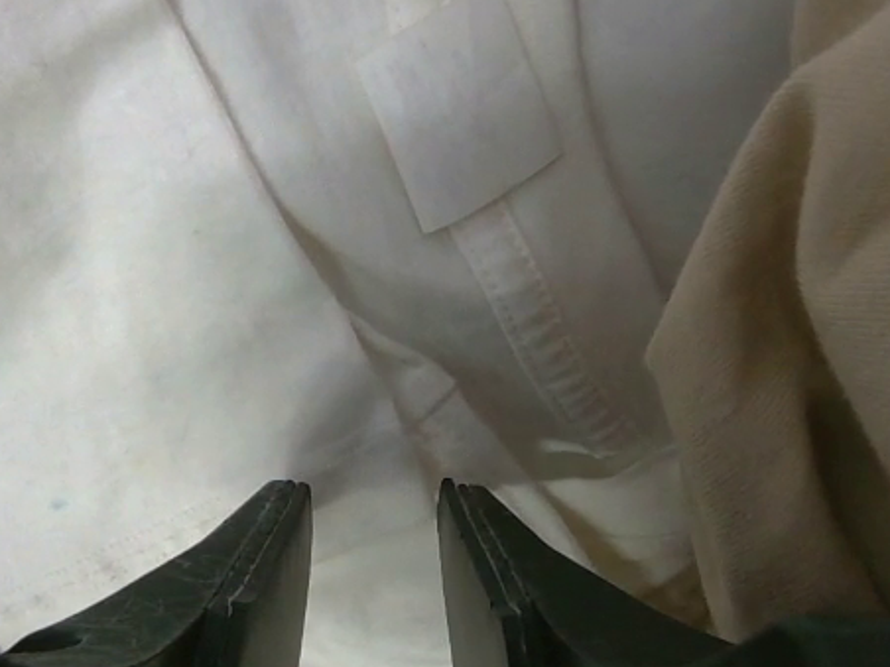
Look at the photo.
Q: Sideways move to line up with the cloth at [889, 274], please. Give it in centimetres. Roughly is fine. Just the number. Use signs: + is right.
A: +5
